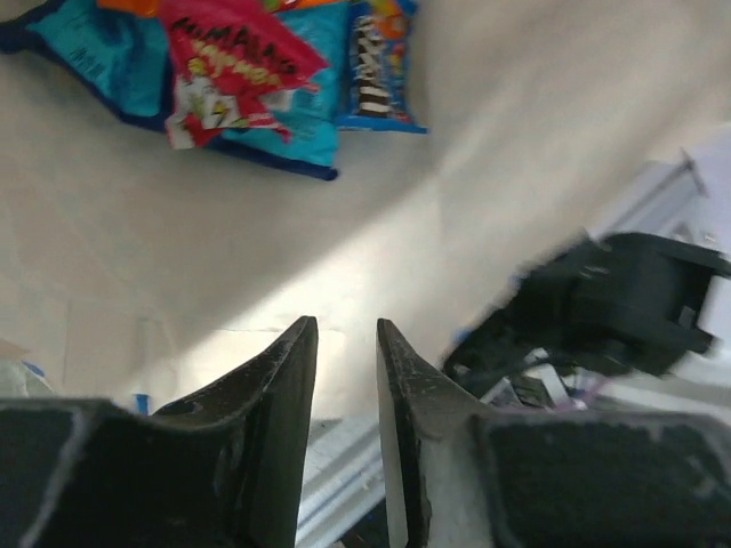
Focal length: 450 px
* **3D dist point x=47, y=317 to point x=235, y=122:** 15.4 centimetres
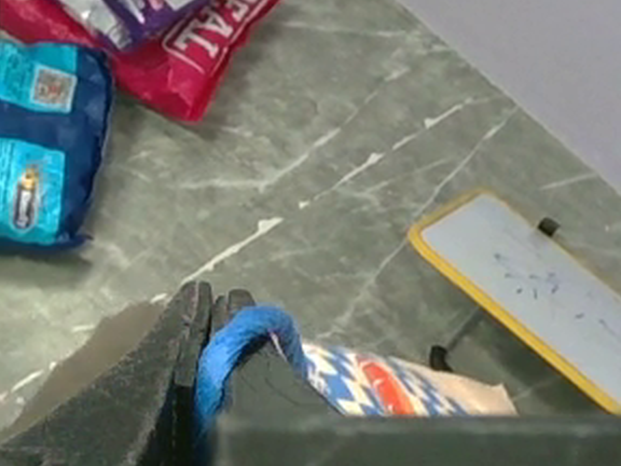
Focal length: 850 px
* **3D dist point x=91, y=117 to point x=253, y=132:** 14.1 centimetres
